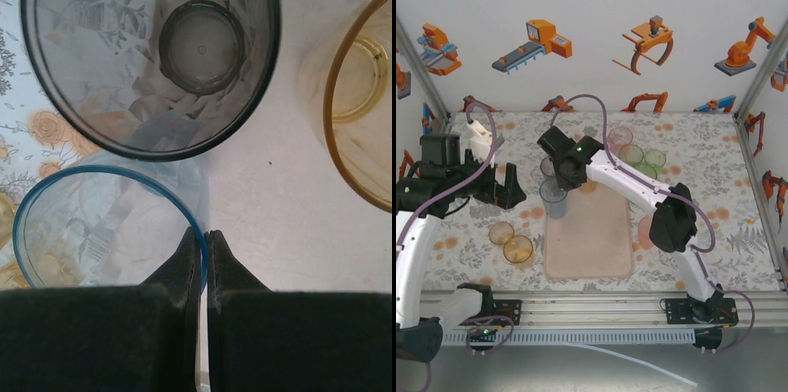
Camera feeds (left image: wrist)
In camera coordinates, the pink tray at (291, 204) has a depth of 26.2 cm.
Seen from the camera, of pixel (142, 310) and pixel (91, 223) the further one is pixel (91, 223).
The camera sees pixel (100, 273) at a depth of 17.1 cm.
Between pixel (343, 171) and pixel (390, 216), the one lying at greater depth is pixel (390, 216).
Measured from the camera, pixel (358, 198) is 25.2 cm away.
